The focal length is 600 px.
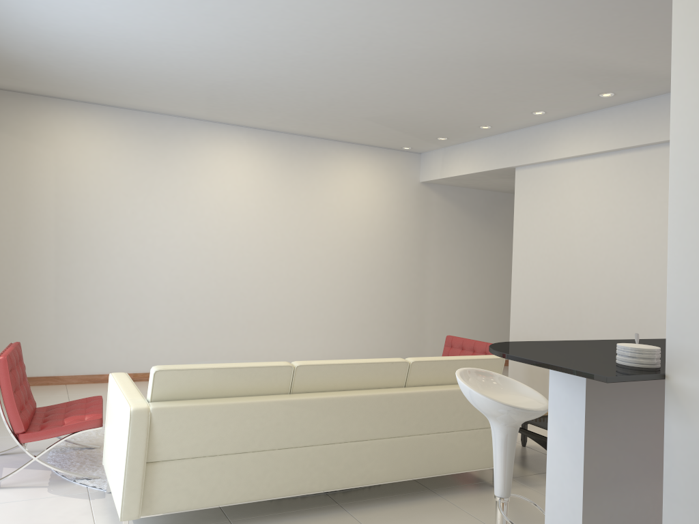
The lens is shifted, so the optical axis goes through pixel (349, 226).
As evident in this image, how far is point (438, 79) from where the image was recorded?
17.8ft

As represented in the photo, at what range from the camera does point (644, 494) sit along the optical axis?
8.25 ft

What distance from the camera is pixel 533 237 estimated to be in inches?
274

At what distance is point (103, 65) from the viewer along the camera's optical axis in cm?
553

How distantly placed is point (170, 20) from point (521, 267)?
472cm

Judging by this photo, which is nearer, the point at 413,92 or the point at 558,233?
the point at 413,92

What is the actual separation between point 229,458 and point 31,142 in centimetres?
492

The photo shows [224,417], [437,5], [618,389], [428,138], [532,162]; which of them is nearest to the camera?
[618,389]

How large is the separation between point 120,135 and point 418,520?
17.8ft

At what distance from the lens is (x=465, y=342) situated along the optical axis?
6023mm

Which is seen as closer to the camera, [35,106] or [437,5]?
[437,5]

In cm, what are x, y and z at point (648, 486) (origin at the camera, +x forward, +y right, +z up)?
(253, 125, -109)

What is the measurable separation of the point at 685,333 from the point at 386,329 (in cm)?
688

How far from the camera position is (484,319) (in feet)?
31.1

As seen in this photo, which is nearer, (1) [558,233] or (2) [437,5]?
(2) [437,5]

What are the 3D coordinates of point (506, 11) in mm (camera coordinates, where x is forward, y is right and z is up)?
(3925, 1018, 1398)

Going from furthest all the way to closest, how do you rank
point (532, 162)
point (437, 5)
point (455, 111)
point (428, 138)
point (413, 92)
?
point (428, 138)
point (532, 162)
point (455, 111)
point (413, 92)
point (437, 5)

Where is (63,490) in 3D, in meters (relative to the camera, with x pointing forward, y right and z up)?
(3.78, -1.79, -1.65)

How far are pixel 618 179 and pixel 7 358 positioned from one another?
545 cm

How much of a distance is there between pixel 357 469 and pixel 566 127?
447cm

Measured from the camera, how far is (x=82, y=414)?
4152 mm

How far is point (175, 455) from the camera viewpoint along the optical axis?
313 centimetres

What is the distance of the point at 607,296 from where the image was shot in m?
6.01
